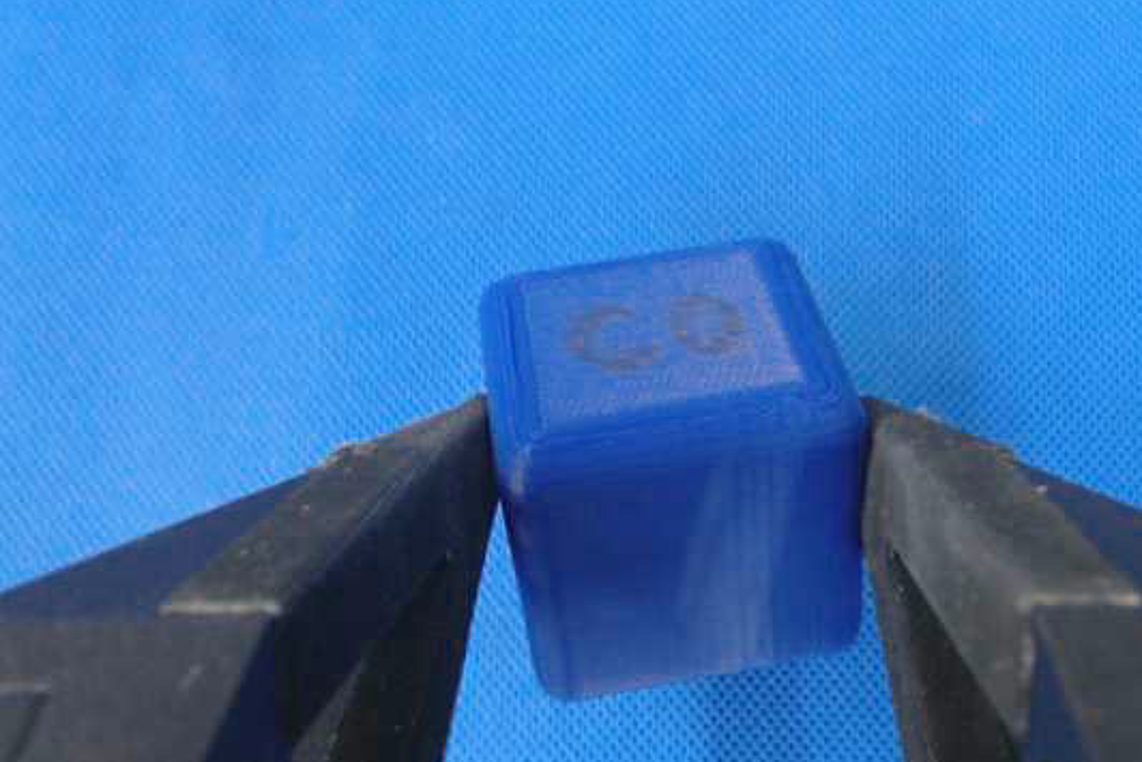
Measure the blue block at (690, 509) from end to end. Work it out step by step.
Physical size: about 4.6 cm
Edges: (653, 255), (715, 673)
Size in the image = sqrt((715 - 653)^2 + (673 - 255)^2) = 423 px
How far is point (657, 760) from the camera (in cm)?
20.1
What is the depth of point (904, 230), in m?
0.219
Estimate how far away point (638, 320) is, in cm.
14.5
